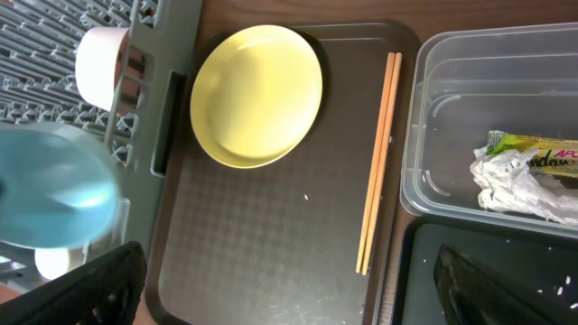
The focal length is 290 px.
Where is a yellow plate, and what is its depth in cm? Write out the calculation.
Position in the image: (256, 98)
Endpoints: (223, 162), (289, 30)
Apparent size = √((289 - 223)² + (162 - 30)²) = 148 px
Physical size ≈ 18.4 cm
Depth = focal length × physical size / apparent size = 290 × 18.4 / 148 = 36.1 cm
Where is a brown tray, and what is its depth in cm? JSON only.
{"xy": [254, 252], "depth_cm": 35.0}
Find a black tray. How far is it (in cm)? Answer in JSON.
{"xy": [530, 256], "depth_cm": 25.0}
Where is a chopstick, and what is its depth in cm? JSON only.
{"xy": [386, 134], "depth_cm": 31.0}
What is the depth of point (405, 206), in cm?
29.1
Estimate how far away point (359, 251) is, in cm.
30.2
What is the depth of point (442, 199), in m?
0.279
